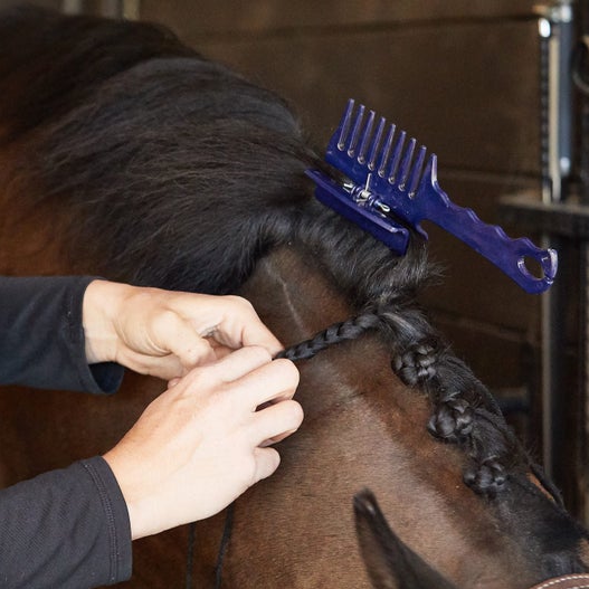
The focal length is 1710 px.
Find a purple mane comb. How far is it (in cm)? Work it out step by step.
Position in the image: (414, 198)
Opposite edges: (329, 146), (550, 283)
Apparent size = √((550 - 329)² + (283 - 146)²) = 260 px
Actual size ≈ 20.6 cm
Depth = focal length × actual size / apparent size = 1710 × 20.6 / 260 = 135.5 cm
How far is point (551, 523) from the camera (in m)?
1.22
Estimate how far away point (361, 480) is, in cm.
126.8
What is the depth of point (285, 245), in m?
1.40
